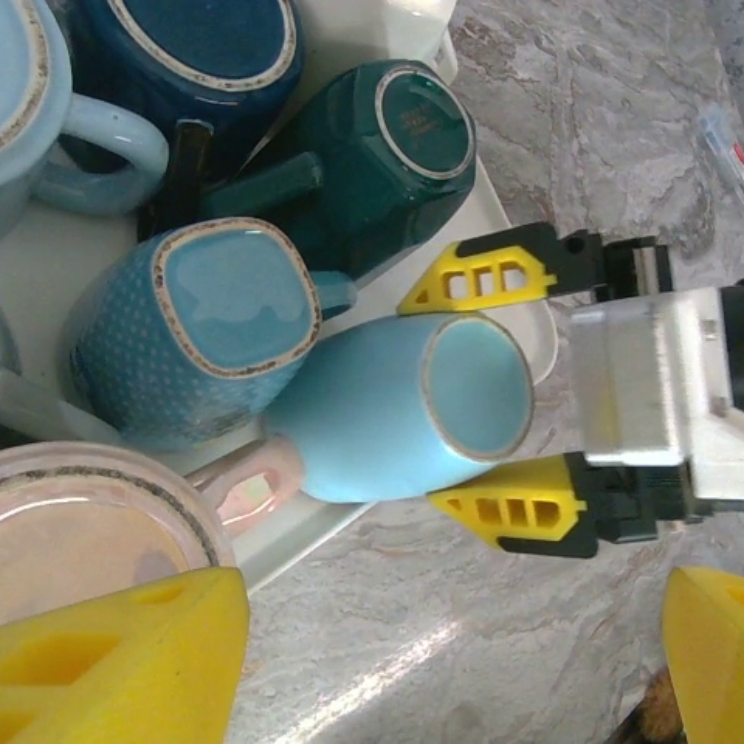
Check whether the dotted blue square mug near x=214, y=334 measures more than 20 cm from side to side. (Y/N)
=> N
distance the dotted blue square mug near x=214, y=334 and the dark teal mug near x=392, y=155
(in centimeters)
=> 10 cm
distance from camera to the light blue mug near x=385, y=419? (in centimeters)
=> 22 cm
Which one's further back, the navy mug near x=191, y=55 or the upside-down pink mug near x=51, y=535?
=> The navy mug
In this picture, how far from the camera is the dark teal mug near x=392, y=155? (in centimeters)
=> 23 cm
